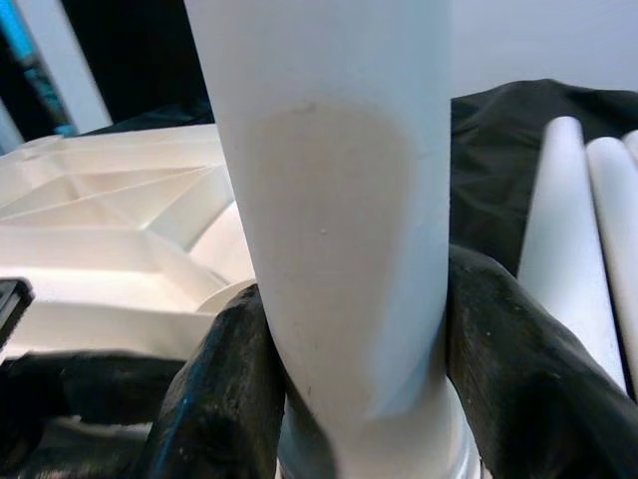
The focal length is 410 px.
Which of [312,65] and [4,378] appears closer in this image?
[312,65]

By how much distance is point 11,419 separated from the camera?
4.80 inches

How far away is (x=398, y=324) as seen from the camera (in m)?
0.064

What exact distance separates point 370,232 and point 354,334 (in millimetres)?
17

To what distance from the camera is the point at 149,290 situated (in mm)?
281

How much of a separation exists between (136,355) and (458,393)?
0.108m

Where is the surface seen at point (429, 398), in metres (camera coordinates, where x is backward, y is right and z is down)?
(-0.075, 0.020, 0.030)

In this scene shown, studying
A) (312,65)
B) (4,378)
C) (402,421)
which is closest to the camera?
(312,65)

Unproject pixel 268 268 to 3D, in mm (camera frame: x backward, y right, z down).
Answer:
(-64, -8, 5)

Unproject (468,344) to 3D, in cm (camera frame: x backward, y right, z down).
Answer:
(-6.5, 2.4, 1.8)

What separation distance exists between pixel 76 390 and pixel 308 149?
4.75 inches

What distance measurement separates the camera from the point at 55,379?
12.6cm

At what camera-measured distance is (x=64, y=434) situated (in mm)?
125

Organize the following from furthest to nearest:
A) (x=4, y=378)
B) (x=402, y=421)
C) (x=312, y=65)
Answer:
(x=4, y=378) → (x=402, y=421) → (x=312, y=65)

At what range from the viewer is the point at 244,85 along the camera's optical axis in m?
0.055

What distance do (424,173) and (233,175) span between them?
2.8 centimetres

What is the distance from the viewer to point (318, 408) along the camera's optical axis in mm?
72

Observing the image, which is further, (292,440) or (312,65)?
(292,440)

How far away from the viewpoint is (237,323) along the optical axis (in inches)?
2.72

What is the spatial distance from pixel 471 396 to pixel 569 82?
54.9cm

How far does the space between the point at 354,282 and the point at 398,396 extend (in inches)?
1.02

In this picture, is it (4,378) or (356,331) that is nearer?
(356,331)

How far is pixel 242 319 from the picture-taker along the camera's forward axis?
2.75 inches
